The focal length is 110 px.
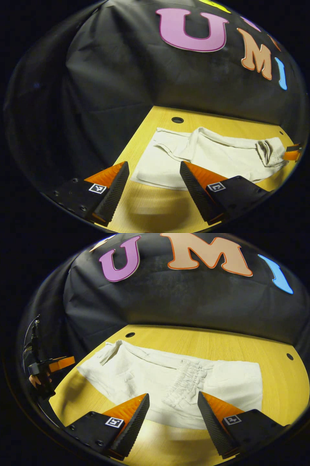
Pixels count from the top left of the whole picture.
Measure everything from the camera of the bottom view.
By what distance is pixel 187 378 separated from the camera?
0.682 ft

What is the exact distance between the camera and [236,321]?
0.35 m

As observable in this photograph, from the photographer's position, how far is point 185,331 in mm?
514

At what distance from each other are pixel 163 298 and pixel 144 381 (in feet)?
1.32

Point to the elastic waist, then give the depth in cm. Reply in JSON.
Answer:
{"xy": [187, 378], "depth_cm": 20.7}

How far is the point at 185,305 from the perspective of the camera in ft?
1.36

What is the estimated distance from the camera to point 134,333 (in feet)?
1.97

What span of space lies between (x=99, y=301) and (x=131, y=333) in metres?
0.34

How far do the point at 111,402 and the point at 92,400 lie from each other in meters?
0.08

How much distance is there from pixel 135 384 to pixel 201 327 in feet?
1.43

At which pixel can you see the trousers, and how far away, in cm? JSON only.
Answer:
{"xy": [126, 372], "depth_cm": 31.1}

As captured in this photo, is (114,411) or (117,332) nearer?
(114,411)

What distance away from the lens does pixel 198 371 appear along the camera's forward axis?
228mm

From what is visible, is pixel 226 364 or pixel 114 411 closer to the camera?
pixel 114 411

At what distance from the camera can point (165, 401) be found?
0.621ft

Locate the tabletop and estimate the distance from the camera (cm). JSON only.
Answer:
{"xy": [222, 343], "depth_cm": 37.5}

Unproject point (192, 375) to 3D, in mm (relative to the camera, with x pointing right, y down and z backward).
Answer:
(84, 66, -217)

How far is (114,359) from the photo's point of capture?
0.37 meters

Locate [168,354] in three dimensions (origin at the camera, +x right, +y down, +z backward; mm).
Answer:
(40, 19, -319)

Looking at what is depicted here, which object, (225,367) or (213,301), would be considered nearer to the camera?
(225,367)
